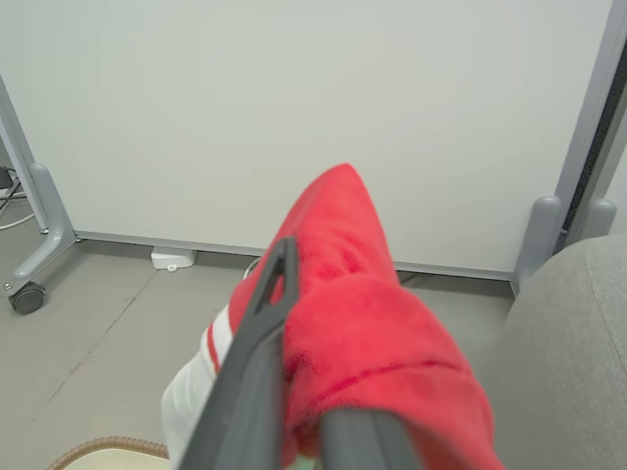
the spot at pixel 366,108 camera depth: 63.5 cm.
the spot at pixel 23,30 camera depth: 66.5 cm.
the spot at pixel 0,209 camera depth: 114.0 cm.
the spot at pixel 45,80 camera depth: 71.2 cm.
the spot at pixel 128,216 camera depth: 86.2 cm.
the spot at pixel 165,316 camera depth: 80.5 cm.
